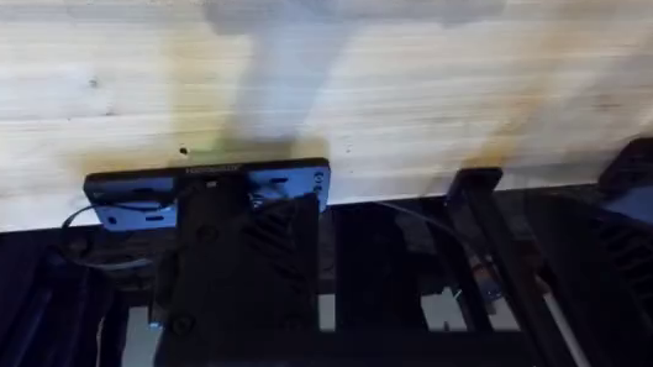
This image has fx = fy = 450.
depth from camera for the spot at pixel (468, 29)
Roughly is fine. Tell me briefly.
Roughly 0.31 m from the viewpoint.

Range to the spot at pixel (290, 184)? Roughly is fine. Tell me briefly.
I'd estimate 0.39 m.

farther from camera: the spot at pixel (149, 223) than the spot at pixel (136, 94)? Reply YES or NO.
YES.

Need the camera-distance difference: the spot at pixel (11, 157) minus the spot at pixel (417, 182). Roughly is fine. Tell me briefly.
Approximately -0.10 m.

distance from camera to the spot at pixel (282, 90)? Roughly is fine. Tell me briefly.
Roughly 0.32 m.

